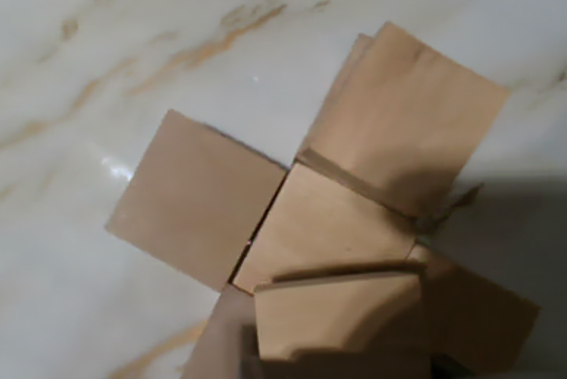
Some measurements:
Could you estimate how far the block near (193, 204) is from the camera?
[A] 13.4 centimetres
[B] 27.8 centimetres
[B]
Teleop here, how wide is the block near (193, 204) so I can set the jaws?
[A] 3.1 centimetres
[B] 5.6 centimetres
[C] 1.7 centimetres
[B]
